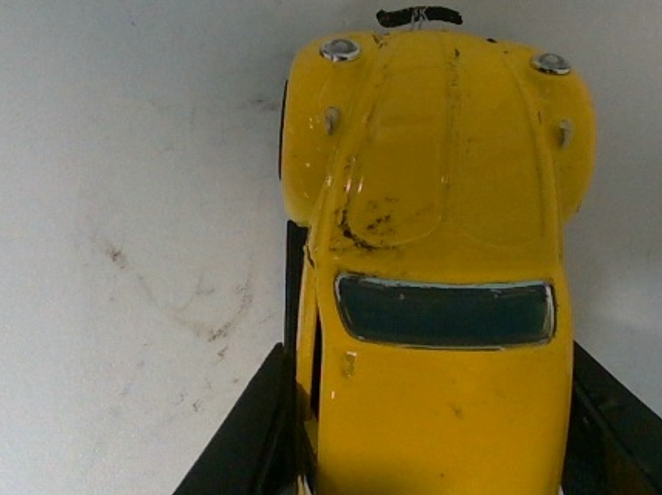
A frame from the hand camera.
the surface at (x=351, y=175)/the surface at (x=118, y=122) farther from lens:
surface at (x=118, y=122)
the surface at (x=48, y=440) depth from viewpoint (m):
0.12
estimated depth of the surface at (x=591, y=407) (m):
0.08
point-to-point distance the surface at (x=591, y=407)–the surface at (x=48, y=440) (m):
0.10
the surface at (x=108, y=175) camera range (m):
0.11
farther item, the surface at (x=434, y=421) vs the surface at (x=618, y=19):
surface at (x=618, y=19)
spatial distance the surface at (x=351, y=175) to the surface at (x=118, y=122) (m):
0.05
